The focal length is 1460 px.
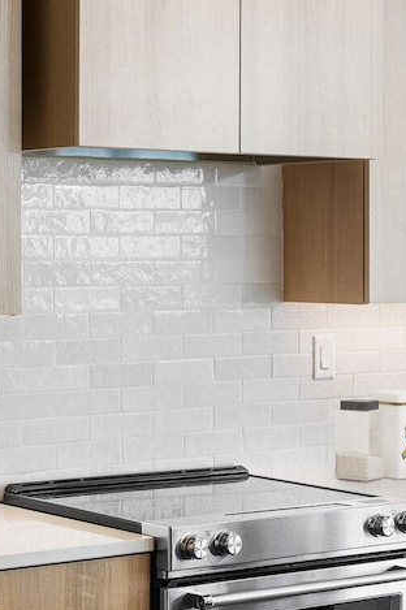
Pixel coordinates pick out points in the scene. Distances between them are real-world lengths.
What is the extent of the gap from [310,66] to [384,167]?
0.42 meters

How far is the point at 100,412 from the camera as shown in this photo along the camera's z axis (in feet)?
12.6

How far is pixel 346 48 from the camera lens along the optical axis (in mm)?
3728

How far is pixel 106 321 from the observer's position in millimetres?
3828

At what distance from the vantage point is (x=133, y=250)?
3.88 m

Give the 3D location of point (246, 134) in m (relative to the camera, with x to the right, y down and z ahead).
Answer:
(0.11, -0.42, 3.55)

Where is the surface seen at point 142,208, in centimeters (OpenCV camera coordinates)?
(-16, -26, 389)

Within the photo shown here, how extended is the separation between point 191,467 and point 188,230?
0.65 metres

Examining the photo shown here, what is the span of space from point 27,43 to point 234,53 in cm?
50

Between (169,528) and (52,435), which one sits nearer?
(169,528)

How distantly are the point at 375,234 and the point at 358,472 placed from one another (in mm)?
646

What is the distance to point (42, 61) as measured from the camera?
3.34 meters

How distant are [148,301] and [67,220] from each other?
0.34 metres

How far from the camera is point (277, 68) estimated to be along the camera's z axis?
360 centimetres

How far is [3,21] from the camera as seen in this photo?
325cm

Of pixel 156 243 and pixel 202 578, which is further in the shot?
pixel 156 243

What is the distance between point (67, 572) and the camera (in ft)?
9.85

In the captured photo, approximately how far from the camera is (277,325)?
4.18 metres

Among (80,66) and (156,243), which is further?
(156,243)

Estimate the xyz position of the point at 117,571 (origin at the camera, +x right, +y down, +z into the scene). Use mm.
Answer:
(-180, 561, 3077)

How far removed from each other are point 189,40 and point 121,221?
0.61m
